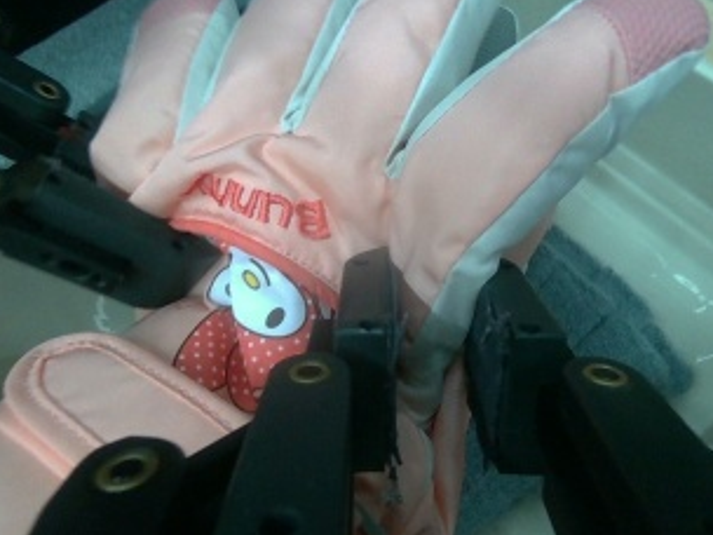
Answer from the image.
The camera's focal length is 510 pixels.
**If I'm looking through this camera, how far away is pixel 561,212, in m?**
Looks like 0.202 meters.

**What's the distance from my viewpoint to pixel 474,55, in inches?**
3.6 inches.

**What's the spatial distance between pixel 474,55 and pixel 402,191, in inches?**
Just about 1.1 inches.

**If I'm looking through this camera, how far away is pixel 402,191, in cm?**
I'd say 9.2 centimeters.

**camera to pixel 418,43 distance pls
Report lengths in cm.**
The camera is 9.1 centimeters from pixel 418,43.

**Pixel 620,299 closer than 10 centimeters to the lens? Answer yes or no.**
No

